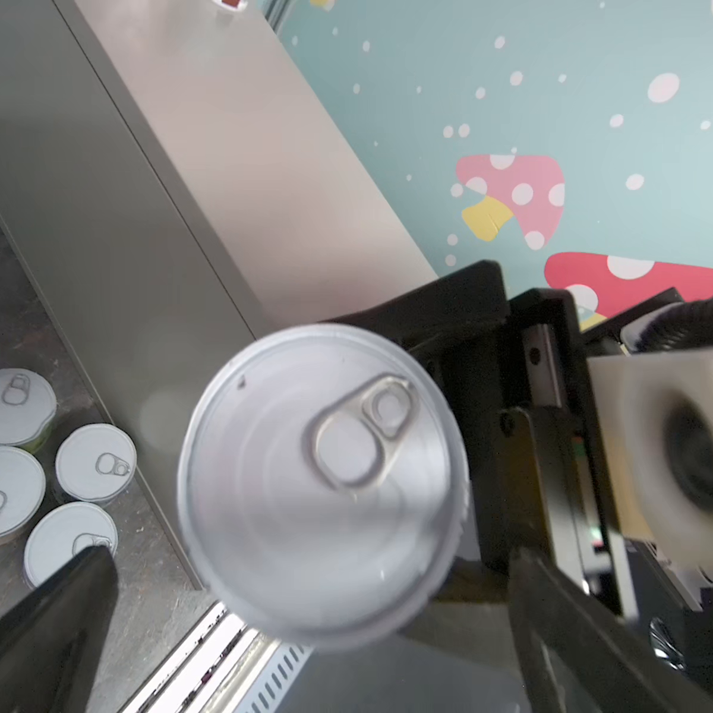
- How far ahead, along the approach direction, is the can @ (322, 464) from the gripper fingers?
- 0.018 meters.
